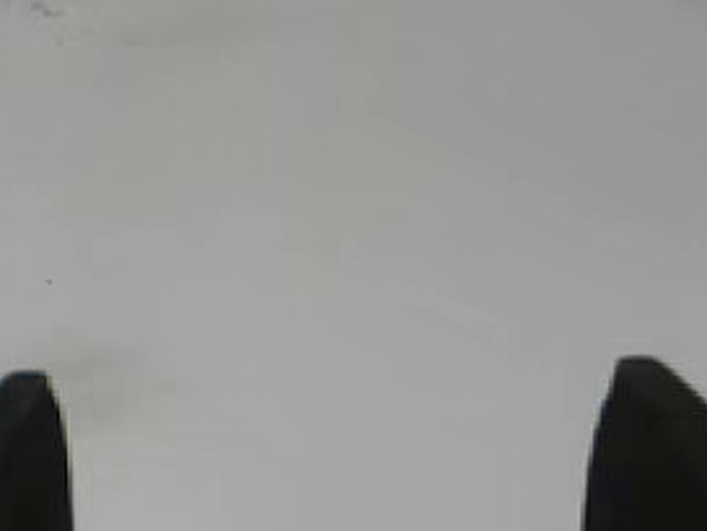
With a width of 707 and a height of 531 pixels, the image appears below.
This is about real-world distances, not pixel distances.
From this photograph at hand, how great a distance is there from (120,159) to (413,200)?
9.9 centimetres

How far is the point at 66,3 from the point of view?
0.465 meters

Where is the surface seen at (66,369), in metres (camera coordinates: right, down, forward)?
(-0.085, 0.030, 0.377)

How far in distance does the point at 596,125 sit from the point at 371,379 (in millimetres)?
126

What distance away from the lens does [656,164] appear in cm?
42.3

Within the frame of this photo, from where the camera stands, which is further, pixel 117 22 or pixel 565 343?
pixel 117 22

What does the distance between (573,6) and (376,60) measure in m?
0.078

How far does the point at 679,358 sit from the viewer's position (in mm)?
381

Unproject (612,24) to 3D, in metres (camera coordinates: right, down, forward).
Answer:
(0.094, -0.088, 0.461)

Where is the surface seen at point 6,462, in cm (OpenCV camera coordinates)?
(-2.7, 1.5, 9.8)

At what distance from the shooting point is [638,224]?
40.9 centimetres

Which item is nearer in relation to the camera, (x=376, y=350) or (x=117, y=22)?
(x=376, y=350)

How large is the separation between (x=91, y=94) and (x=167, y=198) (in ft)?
0.179

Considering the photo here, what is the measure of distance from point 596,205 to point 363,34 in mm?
108

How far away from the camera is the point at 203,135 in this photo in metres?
0.429

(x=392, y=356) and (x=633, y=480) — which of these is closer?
(x=633, y=480)

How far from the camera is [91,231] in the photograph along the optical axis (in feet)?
1.329

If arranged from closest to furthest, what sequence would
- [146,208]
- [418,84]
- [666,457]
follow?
1. [666,457]
2. [146,208]
3. [418,84]

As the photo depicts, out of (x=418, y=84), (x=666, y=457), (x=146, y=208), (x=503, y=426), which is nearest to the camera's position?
(x=666, y=457)

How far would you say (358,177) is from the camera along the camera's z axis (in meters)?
0.420

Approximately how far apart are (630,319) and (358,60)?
0.136 meters

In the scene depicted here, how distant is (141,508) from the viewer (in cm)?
35.2

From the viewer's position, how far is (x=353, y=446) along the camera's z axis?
1.192 feet
